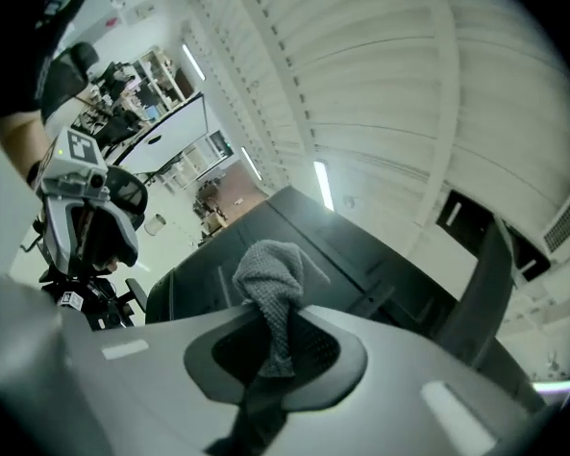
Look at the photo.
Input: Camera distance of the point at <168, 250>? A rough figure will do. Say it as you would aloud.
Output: two hundred twelve centimetres
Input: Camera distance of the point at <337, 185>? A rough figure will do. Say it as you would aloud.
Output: two hundred twenty-three centimetres
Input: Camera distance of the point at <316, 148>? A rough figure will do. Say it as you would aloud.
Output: two hundred seven centimetres
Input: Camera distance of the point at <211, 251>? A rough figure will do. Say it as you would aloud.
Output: forty-six centimetres
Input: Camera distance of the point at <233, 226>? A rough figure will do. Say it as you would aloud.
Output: fifty-one centimetres
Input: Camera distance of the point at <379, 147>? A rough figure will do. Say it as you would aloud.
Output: one hundred twenty-three centimetres
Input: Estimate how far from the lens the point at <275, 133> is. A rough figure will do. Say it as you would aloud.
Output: two hundred seventy-two centimetres
